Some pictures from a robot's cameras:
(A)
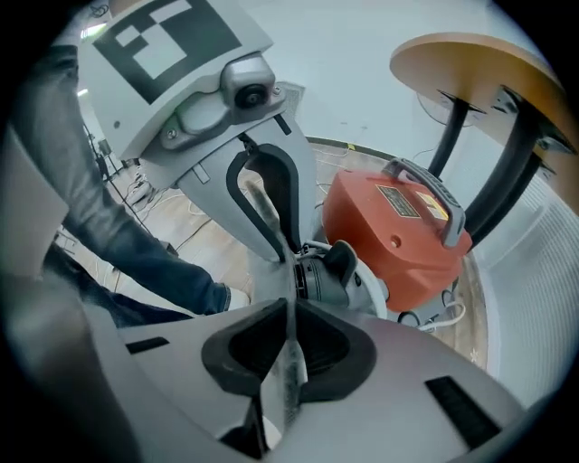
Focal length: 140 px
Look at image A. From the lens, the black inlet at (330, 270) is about 5 inches away.
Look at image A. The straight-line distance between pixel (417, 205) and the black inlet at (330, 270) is 6 inches.
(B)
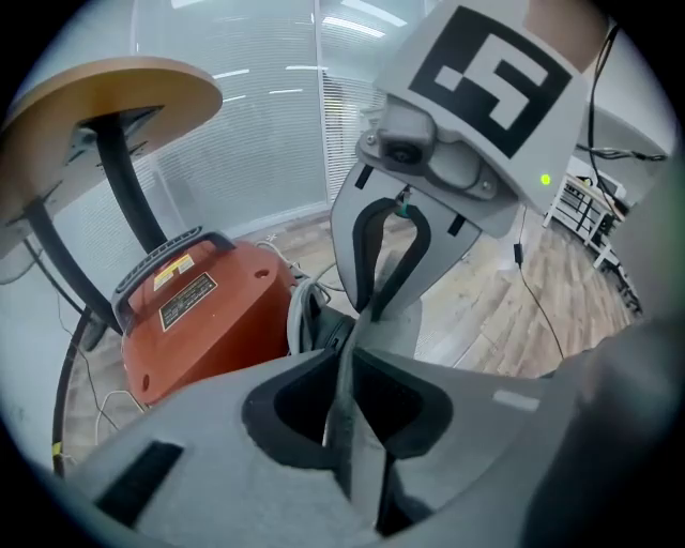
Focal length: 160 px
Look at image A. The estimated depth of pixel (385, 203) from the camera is 5 inches.
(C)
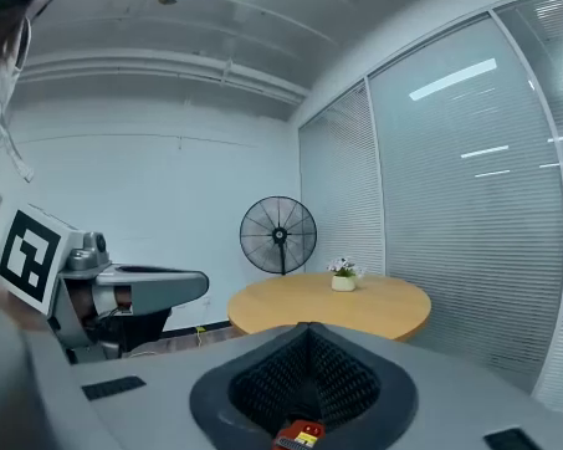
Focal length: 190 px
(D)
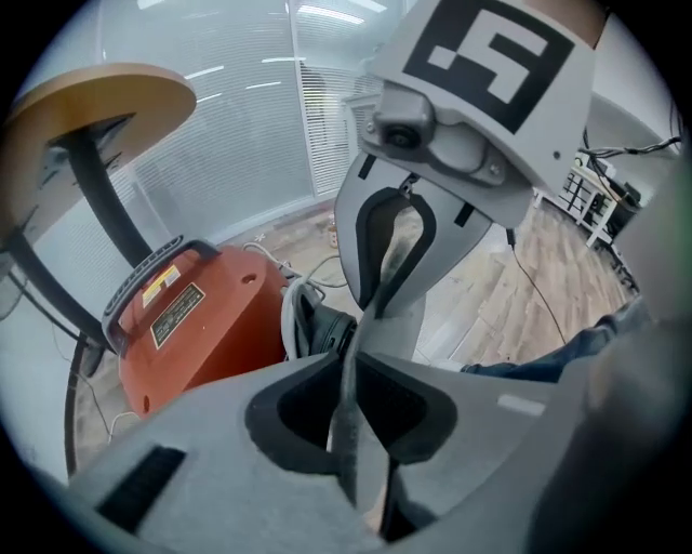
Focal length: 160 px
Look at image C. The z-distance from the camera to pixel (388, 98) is 45 inches.
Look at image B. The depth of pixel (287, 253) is 35 inches.
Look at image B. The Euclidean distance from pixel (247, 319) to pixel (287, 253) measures 34 inches.
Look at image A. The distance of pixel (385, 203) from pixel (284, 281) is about 5 inches.
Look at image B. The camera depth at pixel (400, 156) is 3 inches.
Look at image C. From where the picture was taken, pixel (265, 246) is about 75 inches away.
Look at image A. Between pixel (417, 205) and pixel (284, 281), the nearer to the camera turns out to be pixel (284, 281).
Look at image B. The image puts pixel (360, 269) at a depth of 5 inches.
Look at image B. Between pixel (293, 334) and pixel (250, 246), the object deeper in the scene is pixel (250, 246).
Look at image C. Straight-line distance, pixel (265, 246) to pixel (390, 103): 67 inches.
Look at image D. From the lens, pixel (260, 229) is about 41 inches away.
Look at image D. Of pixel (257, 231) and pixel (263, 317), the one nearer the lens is pixel (263, 317).
